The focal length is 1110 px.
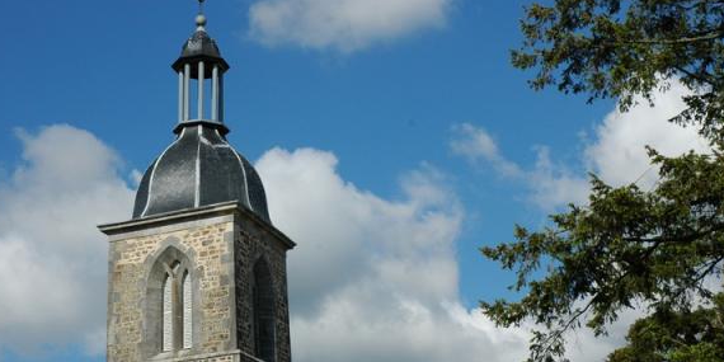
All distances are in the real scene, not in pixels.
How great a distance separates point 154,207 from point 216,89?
10.4 feet

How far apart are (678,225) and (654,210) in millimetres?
470

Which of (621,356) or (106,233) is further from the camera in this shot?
(621,356)

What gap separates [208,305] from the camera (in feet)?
66.8

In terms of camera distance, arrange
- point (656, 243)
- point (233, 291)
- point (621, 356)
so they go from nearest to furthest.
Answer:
1. point (656, 243)
2. point (233, 291)
3. point (621, 356)

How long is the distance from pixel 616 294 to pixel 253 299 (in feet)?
32.7

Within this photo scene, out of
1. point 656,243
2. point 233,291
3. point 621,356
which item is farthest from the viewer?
point 621,356

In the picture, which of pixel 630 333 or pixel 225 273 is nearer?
pixel 225 273

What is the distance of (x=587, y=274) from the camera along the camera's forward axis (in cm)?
1296

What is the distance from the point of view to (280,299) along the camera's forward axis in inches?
878

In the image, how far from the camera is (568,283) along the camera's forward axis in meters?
13.0

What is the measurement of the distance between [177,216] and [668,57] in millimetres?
11065

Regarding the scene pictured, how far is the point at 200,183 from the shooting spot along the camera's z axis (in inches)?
851

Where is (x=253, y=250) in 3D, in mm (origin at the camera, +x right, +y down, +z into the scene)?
(-2119, 1363, 21643)

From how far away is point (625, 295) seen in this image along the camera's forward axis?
12953mm

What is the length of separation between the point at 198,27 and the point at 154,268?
19.8 feet

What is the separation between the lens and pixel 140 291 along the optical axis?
68.8 ft

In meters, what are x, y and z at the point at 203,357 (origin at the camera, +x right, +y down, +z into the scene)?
(-2.82, 3.15, 19.81)

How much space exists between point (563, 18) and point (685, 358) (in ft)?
15.1

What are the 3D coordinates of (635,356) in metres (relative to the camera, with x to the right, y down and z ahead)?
(6.06, 3.88, 24.49)

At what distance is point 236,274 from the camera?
67.7 ft

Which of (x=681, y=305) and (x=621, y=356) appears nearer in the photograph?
(x=681, y=305)

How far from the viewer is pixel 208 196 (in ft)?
70.6
